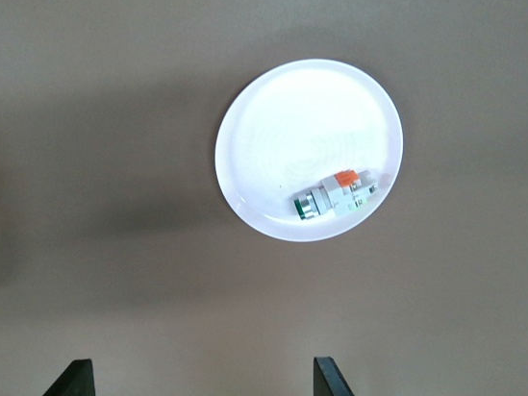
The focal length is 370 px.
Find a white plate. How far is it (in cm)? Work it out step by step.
Position in the image: (314, 118)
Edge pixels: (215, 150), (402, 150)
Size in the image = 402 - 215 = 187 px
True size ≈ 18.5 cm
Depth = focal length * true size / size in the image = 370 * 18.5 / 187 = 36.6 cm
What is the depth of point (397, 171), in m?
0.373
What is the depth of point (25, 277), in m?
0.468
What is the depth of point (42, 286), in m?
0.474
